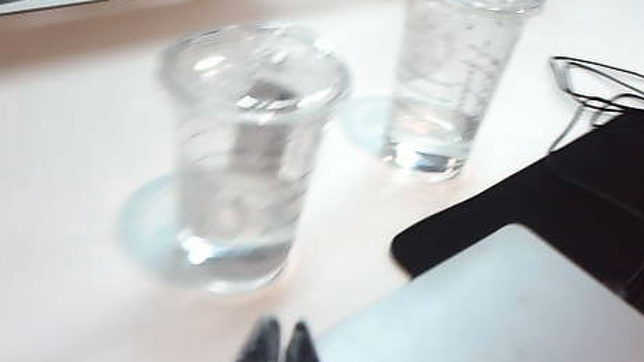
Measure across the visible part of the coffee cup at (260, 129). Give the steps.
Real size ≈ 14.3 cm
Endpoints: (248, 25), (277, 272)
Size in pixels = √((277 − 248)² + (272 − 25)²) = 249 px
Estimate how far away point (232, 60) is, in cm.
32.4
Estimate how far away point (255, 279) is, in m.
0.367
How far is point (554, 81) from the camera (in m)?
0.677
